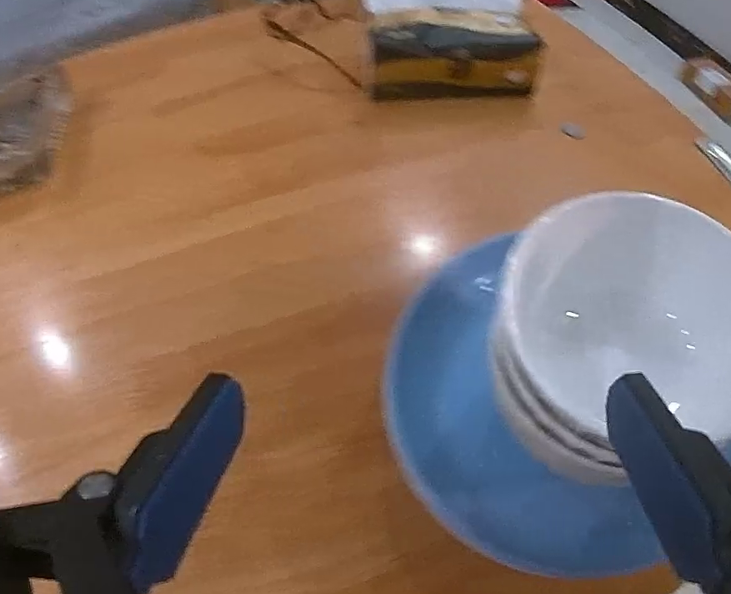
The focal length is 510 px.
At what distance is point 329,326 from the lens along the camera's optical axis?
0.306m

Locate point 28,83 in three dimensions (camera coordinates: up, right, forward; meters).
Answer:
(0.207, -0.365, 0.419)

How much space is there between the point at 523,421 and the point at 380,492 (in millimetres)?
108

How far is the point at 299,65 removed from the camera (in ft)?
1.554

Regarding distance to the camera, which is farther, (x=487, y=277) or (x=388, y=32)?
(x=388, y=32)

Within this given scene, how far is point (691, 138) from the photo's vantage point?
41.4 centimetres

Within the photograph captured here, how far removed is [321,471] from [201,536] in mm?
74

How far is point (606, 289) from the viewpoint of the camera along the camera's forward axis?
202 mm

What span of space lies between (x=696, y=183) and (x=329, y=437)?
37.4 centimetres

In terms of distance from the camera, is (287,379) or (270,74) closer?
(287,379)

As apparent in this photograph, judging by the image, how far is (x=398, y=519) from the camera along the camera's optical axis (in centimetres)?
24.2

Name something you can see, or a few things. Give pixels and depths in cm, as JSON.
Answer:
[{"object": "tissue box", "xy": [454, 58], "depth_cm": 39.3}, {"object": "coin", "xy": [568, 129], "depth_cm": 41.5}, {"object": "blue plate", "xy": [463, 459], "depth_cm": 24.4}]

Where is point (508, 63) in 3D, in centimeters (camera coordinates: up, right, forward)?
(20.3, 12.3, 40.0)

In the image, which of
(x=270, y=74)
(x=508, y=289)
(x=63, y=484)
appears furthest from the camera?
(x=270, y=74)

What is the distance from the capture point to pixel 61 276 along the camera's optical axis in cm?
32.8

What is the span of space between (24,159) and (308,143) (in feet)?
0.836

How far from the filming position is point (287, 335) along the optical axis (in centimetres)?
30.3

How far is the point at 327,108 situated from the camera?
1.416 ft
